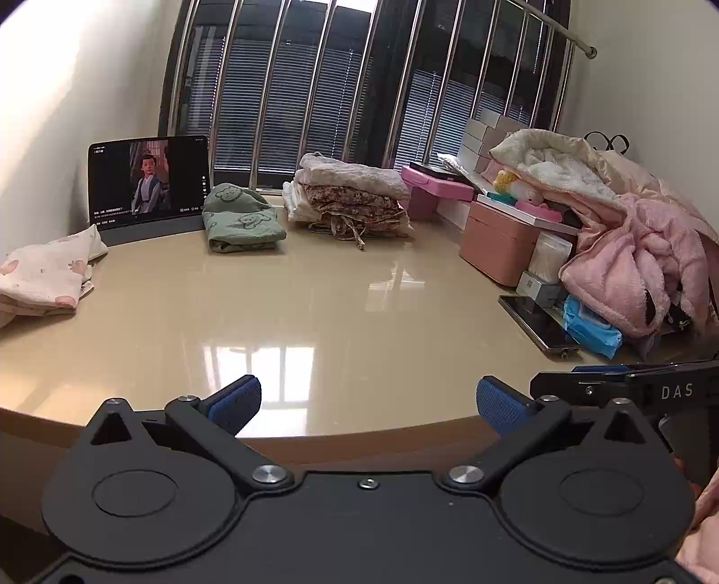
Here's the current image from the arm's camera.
In the comparison between the folded green bear-print cloth located at x=240, y=220 and the blue wipes pack located at x=590, y=325, the closer to the camera is the blue wipes pack.
Of point x=286, y=439 and the tablet located at x=150, y=184, the more distant from the viewpoint is the tablet located at x=150, y=184.
Point x=639, y=353 has a depth from the camera of 47.5 centimeters.
Comparing point x=295, y=18 and the round beige table located at x=314, y=314, the more distant object is point x=295, y=18.
Seen from the camera, point x=154, y=67 lies at a depth of 66.2 centimeters.
Point x=570, y=386 lies at roughly 15.0 centimeters from the camera.
distance from the round beige table located at x=314, y=314 to the tablet located at x=150, y=184 is roughly 49.9 centimeters
